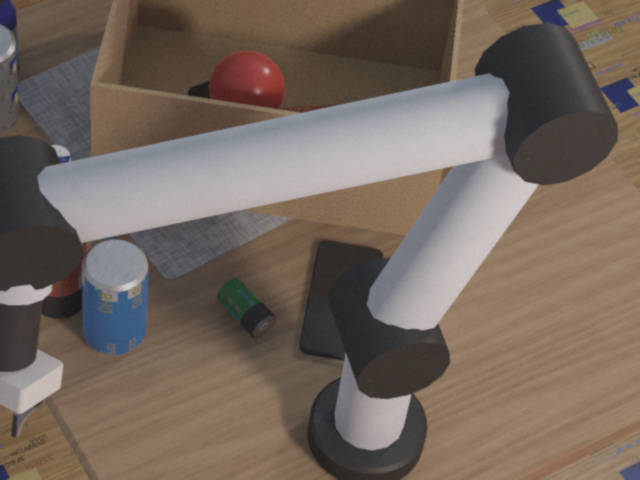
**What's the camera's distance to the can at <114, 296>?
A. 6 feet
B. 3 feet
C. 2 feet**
A. 6 feet

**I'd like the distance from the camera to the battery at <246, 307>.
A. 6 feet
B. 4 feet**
A. 6 feet

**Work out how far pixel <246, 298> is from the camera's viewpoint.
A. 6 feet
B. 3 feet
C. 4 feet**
A. 6 feet

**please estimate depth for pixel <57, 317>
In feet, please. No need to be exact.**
6 feet

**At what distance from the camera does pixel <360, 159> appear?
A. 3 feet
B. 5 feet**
B. 5 feet

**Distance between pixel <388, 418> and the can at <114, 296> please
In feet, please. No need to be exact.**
1 foot

